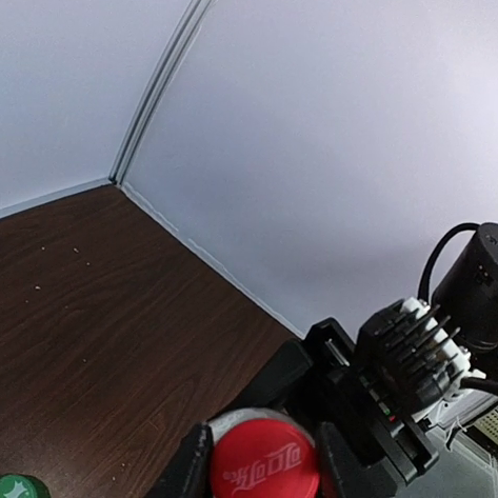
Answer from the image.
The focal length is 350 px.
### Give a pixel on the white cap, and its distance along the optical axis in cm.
can't see any white cap

### Give me the fingertip distance to the red cap. In cm, please.
1.4

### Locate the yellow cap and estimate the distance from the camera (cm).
no yellow cap visible

